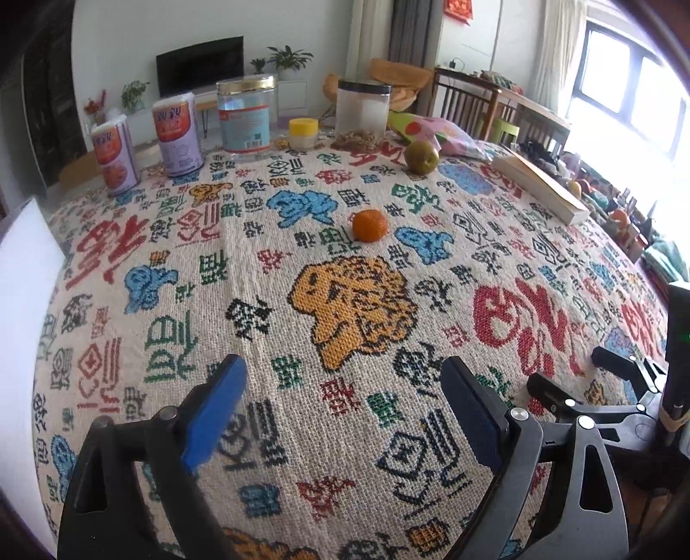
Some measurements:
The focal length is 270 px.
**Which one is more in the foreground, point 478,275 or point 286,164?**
point 478,275

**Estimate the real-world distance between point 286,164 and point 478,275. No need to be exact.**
280 mm

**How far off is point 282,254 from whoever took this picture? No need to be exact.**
219 mm

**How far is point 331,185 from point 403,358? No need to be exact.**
222 mm

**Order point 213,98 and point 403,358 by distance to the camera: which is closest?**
point 403,358

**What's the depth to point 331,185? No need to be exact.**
302 mm

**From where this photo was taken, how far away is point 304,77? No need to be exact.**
2014 mm

